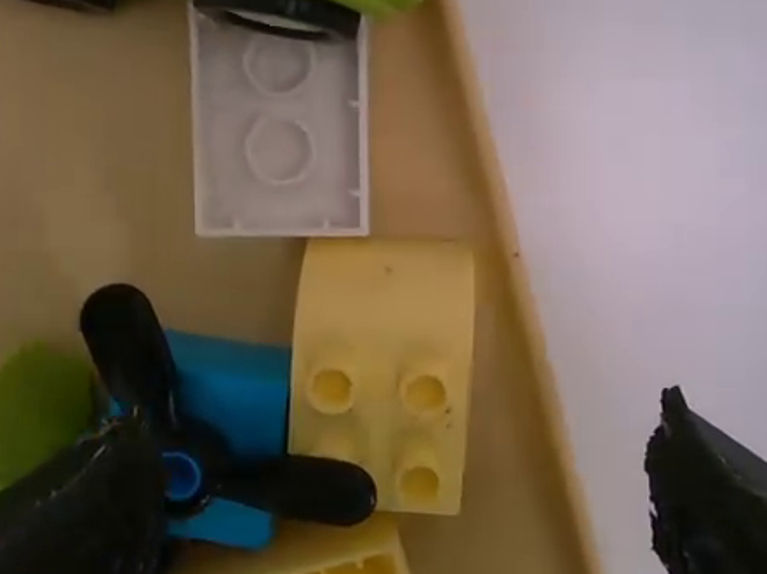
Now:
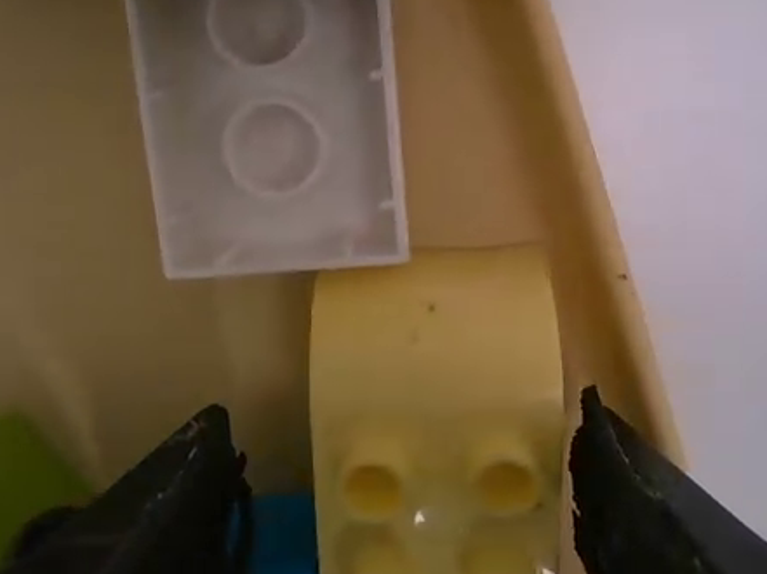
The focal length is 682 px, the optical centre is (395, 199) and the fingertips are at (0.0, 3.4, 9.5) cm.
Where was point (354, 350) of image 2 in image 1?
[330, 293]
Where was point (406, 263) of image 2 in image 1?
[368, 236]
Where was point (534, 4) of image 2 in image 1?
[464, 64]
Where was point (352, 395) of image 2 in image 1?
[320, 322]
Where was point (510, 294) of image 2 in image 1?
[445, 269]
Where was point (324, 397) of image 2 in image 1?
[300, 322]
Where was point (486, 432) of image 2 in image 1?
[416, 356]
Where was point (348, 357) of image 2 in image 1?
[320, 296]
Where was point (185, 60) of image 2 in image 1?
[226, 85]
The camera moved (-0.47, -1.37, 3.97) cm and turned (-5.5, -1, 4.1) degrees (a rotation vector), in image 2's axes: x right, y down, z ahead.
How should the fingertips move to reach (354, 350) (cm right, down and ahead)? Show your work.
Match in image 1: (330, 293)
Lens distortion: small
Corrected for the turn = (330, 293) rotated by (5.5, 1, -4.1) degrees = (347, 231)
Parallax in y = 231 - 350 = -119 px
Pixels from centre = 231 - 199 = 32 px
Depth = (focal length * move down - pixels from centre * move ahead) / parallax = (682 * (-1.37) - 32 * 3.97) / (-119) = (-934.34 - 127.04) / (-119) = -1061.38 / (-119) = 8.9 cm
Right of the camera = (x - centre x) * depth / focal length = (354 - 395) * 8.9 / 682 = -0.5 cm
Down from the camera = (y - centre y) * depth / focal length = (350 - 199) * 8.9 / 682 = 2.0 cm
From the fingertips = (right, down, depth) - fingertips = (-0.5, 2.0, 8.9) - (0.0, 3.4, 9.5) = (-0.5, -1.4, -0.6) cm
Between the fingers? maybe
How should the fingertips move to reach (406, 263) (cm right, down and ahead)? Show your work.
Match in image 1: (368, 236)
Lens distortion: small
Corrected for the turn = (368, 236) rotated by (5.5, 1, -4.1) degrees = (380, 172)
Parallax in y = 172 - 263 = -91 px
Pixels from centre = 172 - 199 = -27 px
Depth = (focal length * move down - pixels from centre * move ahead) / parallax = (682 * (-1.37) - (-27) * 3.97) / (-91) = (-934.34 - (-107.19)) / (-91) = -827.15 / (-91) = 9.1 cm
Right of the camera = (x - centre x) * depth / focal length = (406 - 395) * 9.1 / 682 = 0.1 cm
Down from the camera = (y - centre y) * depth / focal length = (263 - 199) * 9.1 / 682 = 0.9 cm
From the fingertips = (right, down, depth) - fingertips = (0.1, 0.9, 9.1) - (0.0, 3.4, 9.5) = (0.1, -2.5, -0.4) cm
Between the fingers? no
